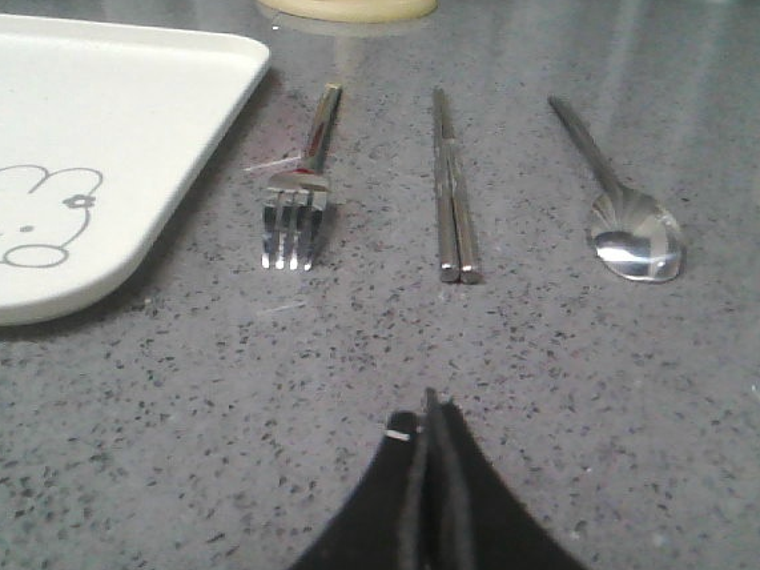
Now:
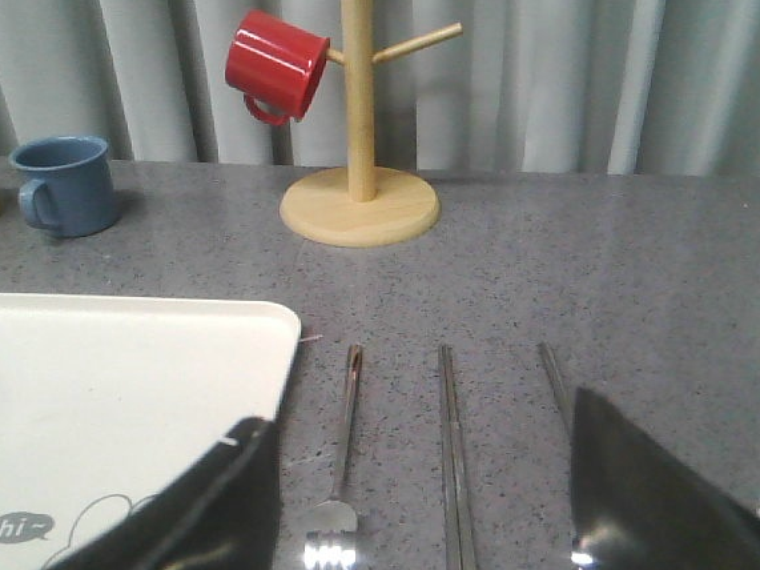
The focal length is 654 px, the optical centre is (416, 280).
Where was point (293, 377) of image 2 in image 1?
[259, 102]
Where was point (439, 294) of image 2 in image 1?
[434, 59]
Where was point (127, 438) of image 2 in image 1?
[50, 128]
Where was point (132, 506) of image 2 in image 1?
[48, 175]
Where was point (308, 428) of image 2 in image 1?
[273, 137]
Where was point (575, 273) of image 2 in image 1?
[589, 55]
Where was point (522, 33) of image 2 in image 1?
out of view
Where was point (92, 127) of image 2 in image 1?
out of view
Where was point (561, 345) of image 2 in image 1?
[574, 100]
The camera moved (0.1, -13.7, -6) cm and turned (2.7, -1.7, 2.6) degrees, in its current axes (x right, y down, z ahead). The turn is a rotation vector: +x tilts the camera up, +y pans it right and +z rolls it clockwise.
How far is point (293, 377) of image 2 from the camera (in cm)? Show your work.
Match in image 1: (259, 102)
Lens distortion: small
With the camera's turn undone = (259, 102) rotated by (-2.7, 1.7, -2.6) degrees = (274, 142)
Shift in y = 142 - 377 = -235 px
Pixels from centre = 142 - 280 = -138 px
Depth = (focal length × move down - pixels from centre × move ahead) / shift = (654 × (-13.7) - (-138) × (-6)) / (-235) = (-8959.8 - 828) / (-235) = -9787.8 / (-235) = 41.7 cm
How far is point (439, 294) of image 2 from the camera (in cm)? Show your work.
Match in image 1: (434, 59)
Lens distortion: small
With the camera's turn undone = (434, 59) rotated by (-2.7, 1.7, -2.6) degrees = (444, 92)
Shift in y = 92 - 294 = -202 px
Pixels from centre = 92 - 280 = -188 px
Depth = (focal length × move down - pixels from centre × move ahead) / shift = (654 × (-13.7) - (-188) × (-6)) / (-202) = (-8959.8 - 1128) / (-202) = -10087.8 / (-202) = 49.9 cm
